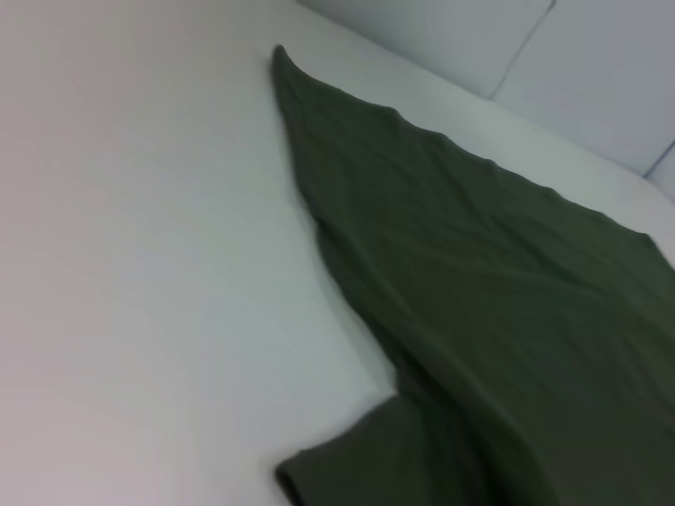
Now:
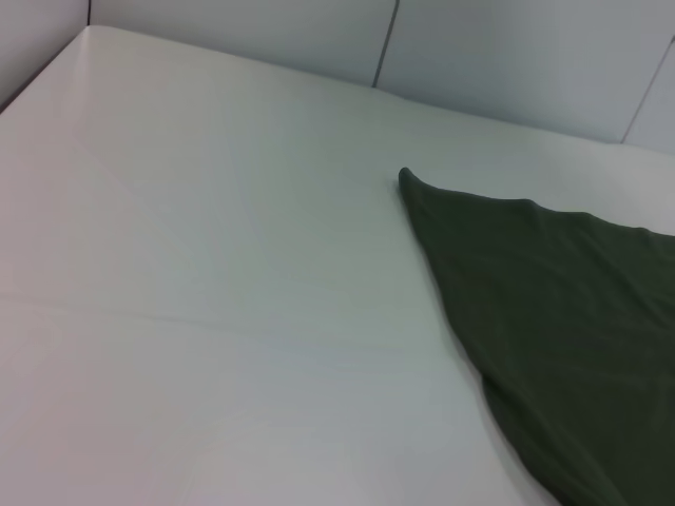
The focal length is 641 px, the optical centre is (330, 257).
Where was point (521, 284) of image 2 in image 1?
[371, 169]
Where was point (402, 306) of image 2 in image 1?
[252, 154]
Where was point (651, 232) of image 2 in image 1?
[496, 165]
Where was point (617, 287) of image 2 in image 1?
[456, 194]
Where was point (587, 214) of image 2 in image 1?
[444, 135]
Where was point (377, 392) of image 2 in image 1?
[209, 209]
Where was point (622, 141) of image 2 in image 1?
[490, 98]
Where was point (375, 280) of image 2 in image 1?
[230, 128]
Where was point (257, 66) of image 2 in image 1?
out of view
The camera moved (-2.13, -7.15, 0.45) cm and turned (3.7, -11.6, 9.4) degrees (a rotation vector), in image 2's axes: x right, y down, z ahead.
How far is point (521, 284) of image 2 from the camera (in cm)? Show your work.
In image 1: (371, 169)
Lens distortion: small
Without the rotation = (371, 169) rotated by (-3.7, 11.6, -9.4) degrees = (491, 192)
Shift in y = 192 − 284 = -92 px
Pixels from centre = 192 − 257 = -65 px
Depth = (focal length × move down − pixels from centre × move ahead) / shift = (641 × (-7.15) − (-65) × 0.45) / (-92) = (-4583.15 − (-29.25)) / (-92) = -4553.9 / (-92) = 49.5 cm
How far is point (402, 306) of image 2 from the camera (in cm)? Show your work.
In image 1: (252, 154)
Lens distortion: small
Without the rotation = (252, 154) rotated by (-3.7, 11.6, -9.4) degrees = (370, 200)
Shift in y = 200 − 306 = -106 px
Pixels from centre = 200 − 257 = -57 px
Depth = (focal length × move down − pixels from centre × move ahead) / shift = (641 × (-7.15) − (-57) × 0.45) / (-106) = (-4583.15 − (-25.65)) / (-106) = -4557.5 / (-106) = 43.0 cm
